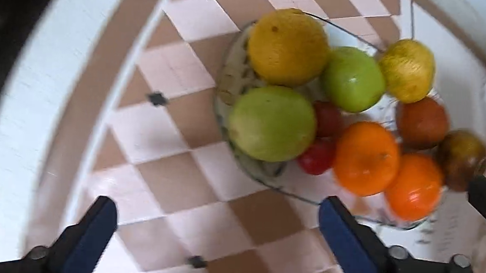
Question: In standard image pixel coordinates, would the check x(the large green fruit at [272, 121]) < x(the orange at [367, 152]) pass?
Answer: yes

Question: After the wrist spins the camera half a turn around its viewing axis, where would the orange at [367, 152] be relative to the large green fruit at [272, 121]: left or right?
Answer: left

